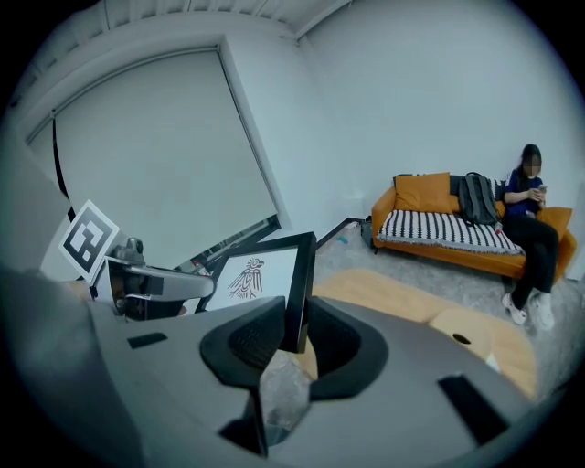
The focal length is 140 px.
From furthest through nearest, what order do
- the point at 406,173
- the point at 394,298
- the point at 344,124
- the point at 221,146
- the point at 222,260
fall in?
1. the point at 344,124
2. the point at 406,173
3. the point at 221,146
4. the point at 394,298
5. the point at 222,260

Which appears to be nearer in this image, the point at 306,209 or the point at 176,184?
the point at 176,184

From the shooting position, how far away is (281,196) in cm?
125.3

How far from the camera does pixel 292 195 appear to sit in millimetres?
1314

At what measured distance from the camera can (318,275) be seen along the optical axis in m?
1.299

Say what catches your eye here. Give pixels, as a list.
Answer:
- orange sofa (457, 233)

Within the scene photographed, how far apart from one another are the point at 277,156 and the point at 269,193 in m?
0.360

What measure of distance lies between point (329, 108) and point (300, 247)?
2.014m

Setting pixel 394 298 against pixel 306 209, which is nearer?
pixel 394 298

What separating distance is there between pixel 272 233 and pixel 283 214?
0.288m

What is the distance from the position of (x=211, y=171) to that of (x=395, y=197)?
5.547 ft

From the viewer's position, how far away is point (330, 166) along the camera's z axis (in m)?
1.560

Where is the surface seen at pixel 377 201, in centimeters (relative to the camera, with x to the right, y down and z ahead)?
(71.2, -25.4, 107.1)

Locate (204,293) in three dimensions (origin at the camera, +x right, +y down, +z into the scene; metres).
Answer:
(-0.108, 0.075, 0.137)

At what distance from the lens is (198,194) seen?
3.175 feet

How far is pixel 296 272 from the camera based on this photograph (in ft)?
0.389

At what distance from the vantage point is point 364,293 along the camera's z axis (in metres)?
0.517

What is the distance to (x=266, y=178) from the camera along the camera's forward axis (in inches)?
49.71
